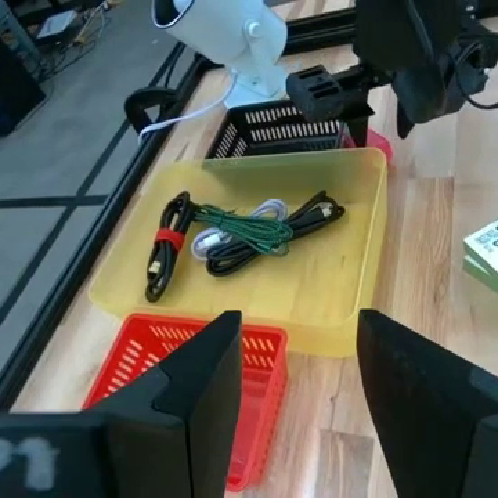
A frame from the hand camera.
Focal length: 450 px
Q1. What lateral offset separates the red basket at pixel (154, 334) from the gripper's fingertips?
A1. 10.7 centimetres to the left

Q2. Would the hand remain short of the red basket at pixel (154, 334) following a 20 centimetres forward move along its axis? Return a boolean.
A2. true

Q3. What's the approach distance from the fingertips to the yellow plastic bin at pixel (302, 292)?
A3. 27.8 centimetres

